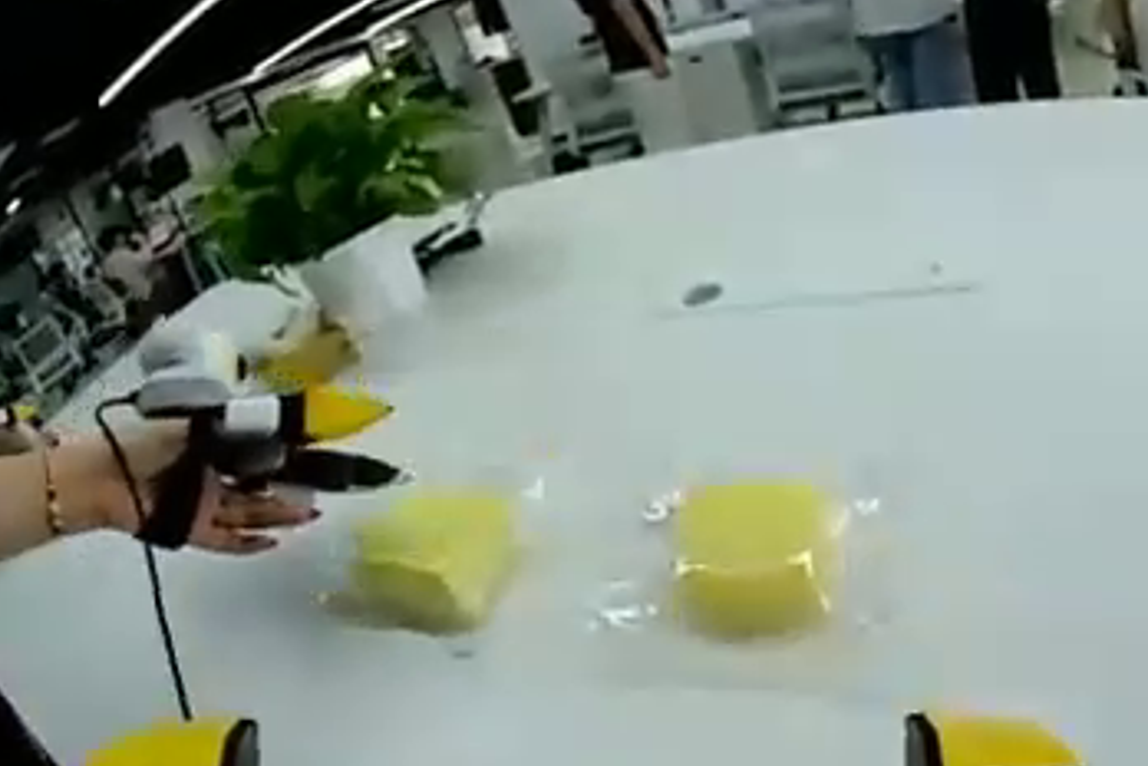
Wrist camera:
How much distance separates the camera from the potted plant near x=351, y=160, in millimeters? 762mm
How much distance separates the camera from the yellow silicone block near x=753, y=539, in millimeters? 319mm
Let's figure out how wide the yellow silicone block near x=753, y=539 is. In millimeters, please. 76mm
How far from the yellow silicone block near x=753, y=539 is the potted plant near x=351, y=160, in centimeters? 67.6cm
